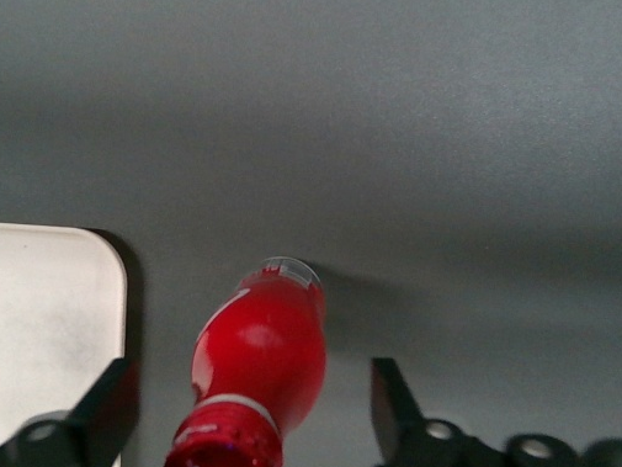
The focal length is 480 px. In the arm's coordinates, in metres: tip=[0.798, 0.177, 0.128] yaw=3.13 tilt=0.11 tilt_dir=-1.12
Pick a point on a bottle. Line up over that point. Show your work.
Bottle: pixel (254, 382)
Going straight down, the gripper lands at: (248, 373)
Offset right in the picture ≈ 0.003 m
Offset up in the picture ≈ 0.002 m
Picture right, in the arm's axes = (cos(yaw), sin(yaw)) = (cos(3.13), sin(3.13)) = (-1.000, 0.012)
Picture up, in the arm's axes = (-sin(yaw), cos(yaw)) = (-0.012, -1.000)
Move = offset right × picture right + offset up × picture up = 0.003 × (-1.000, 0.012) + 0.002 × (-0.012, -1.000) = (-0.003, -0.002) m
New position = tip + move = (0.798, 0.177) + (-0.003, -0.002) = (0.795, 0.175) m
Length of the move = √((-0.003)² + (-0.002)²) = 0.004 m
Lined up to begin with (within 0.02 m)? 0.004 < 0.02, so yes
